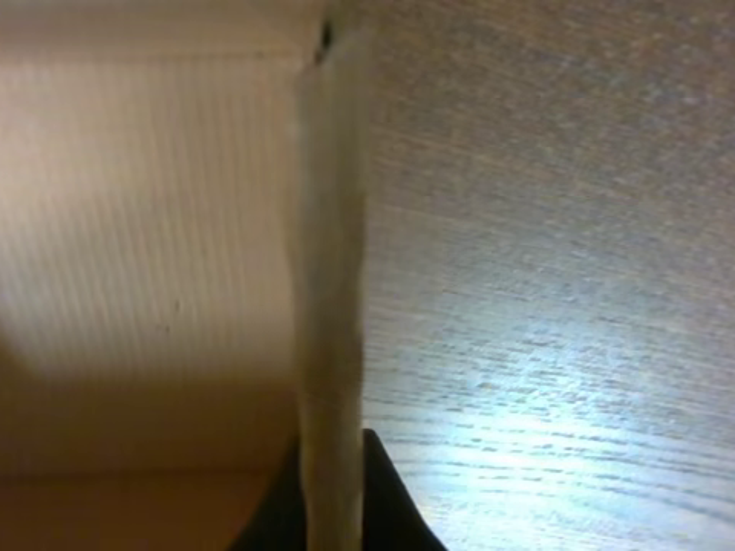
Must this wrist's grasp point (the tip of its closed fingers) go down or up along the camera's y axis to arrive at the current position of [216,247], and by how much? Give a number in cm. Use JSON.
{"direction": "up", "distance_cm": 4.2}

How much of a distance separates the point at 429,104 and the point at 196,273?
75mm

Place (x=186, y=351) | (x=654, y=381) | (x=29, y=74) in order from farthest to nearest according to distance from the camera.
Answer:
(x=654, y=381), (x=186, y=351), (x=29, y=74)

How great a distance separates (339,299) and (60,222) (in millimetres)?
76

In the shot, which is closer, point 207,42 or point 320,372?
point 207,42

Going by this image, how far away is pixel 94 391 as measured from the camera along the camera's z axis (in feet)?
0.48

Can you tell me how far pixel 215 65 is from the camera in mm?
113

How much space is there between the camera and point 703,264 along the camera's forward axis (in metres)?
0.15

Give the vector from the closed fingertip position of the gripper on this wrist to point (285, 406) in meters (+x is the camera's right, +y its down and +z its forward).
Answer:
(-0.021, 0.007, 0.058)

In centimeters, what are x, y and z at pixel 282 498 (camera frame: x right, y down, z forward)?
(-1.1, 3.0, 6.5)

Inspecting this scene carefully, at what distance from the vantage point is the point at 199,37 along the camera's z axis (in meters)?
0.11

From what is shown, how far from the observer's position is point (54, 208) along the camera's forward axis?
123mm

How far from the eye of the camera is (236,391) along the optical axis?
150 millimetres

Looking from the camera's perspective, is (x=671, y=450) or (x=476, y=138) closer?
(x=476, y=138)

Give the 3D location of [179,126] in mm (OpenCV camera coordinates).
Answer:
(-45, -36, 118)

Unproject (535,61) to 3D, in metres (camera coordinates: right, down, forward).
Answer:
(0.041, -0.052, 0.123)

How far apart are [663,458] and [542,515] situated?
0.05 metres

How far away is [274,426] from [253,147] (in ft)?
0.28

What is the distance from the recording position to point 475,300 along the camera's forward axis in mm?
148

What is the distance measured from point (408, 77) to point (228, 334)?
85mm

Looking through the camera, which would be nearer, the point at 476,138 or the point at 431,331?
the point at 476,138

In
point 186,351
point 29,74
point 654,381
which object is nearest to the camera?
point 29,74

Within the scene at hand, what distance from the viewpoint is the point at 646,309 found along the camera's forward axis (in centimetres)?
15.4

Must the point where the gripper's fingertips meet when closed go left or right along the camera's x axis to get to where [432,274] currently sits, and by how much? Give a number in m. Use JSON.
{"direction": "right", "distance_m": 0.023}

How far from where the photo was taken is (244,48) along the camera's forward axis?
113 mm

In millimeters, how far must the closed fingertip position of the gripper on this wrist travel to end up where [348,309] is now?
55

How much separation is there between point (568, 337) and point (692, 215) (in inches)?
1.91
